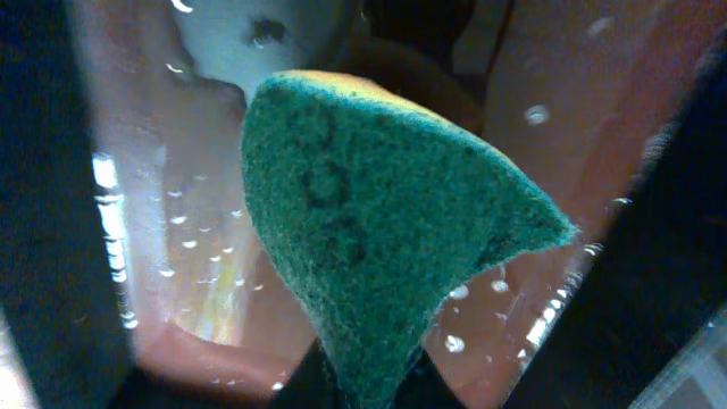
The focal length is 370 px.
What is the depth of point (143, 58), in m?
0.11
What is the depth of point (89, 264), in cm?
13.3
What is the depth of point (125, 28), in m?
0.10
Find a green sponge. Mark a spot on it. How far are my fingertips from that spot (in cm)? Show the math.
Where the fingertips would meet: at (362, 335), depth ≈ 9.5 cm
Green sponge: at (392, 205), depth ≈ 6.4 cm
Forward = object depth - fingertip depth = 6.4 - 9.5 = -3.1 cm
Right of the fingertips ≈ 0.6 cm
Down from the fingertips ≈ -3.4 cm
Distance = √(forward² + right² + down²) = √((-3.1)² + 0.6² + (-3.4)²) = 4.6 cm
